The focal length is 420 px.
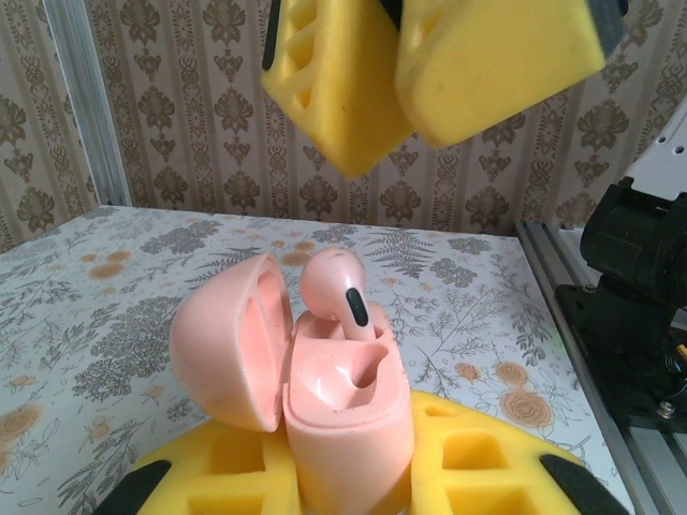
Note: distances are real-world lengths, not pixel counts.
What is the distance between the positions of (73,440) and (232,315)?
32.6 cm

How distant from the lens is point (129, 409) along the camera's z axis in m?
0.328

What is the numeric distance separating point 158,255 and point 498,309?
0.438 metres

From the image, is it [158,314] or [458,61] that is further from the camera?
[158,314]

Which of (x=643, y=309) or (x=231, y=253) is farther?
(x=231, y=253)

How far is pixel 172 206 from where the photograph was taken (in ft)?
2.608

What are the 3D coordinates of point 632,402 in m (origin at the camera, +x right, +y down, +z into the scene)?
(0.226, 0.114, 0.327)

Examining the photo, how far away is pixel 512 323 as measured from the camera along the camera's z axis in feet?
1.422

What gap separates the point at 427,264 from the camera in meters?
0.547

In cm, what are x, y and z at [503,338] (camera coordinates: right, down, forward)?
(15.5, 7.9, 41.1)

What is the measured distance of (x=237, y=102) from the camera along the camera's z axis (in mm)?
678

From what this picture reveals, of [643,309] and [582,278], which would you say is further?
[582,278]

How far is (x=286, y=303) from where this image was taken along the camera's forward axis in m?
0.092

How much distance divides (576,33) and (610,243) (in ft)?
1.047

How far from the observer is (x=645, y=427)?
316mm

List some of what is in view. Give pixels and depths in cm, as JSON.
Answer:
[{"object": "charging case", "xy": [346, 428], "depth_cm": 5.7}]

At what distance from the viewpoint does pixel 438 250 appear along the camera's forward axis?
58.7 centimetres

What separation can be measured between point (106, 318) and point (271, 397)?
44.4 cm
